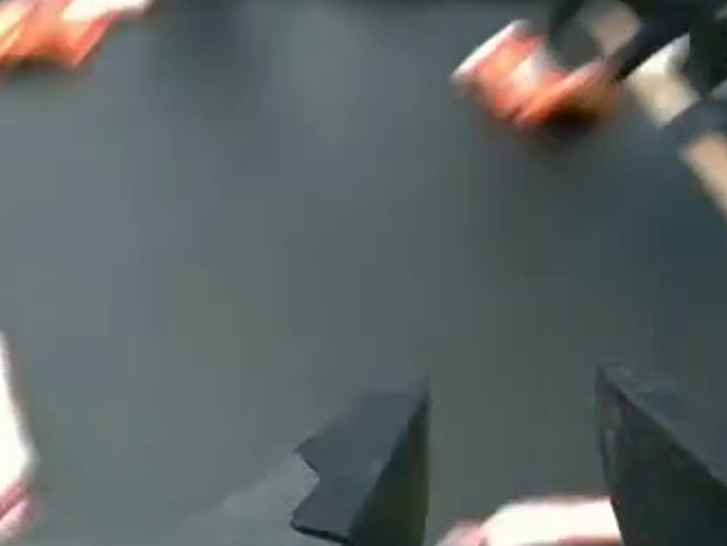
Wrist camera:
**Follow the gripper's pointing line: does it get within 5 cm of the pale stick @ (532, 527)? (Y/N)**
N.

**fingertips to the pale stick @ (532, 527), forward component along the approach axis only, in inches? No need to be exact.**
Roughly 5 in.

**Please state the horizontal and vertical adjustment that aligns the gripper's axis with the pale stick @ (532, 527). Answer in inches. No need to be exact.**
Right: 1 in, then down: 5 in.

